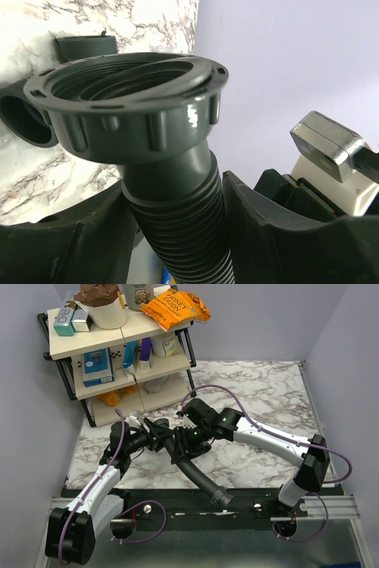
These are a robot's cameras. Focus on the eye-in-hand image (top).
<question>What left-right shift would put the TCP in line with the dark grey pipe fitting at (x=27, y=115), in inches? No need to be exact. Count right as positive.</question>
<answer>-6</answer>
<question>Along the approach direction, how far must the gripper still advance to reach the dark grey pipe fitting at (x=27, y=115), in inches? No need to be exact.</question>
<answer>3</answer>
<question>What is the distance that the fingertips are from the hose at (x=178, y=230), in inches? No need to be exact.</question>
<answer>2</answer>
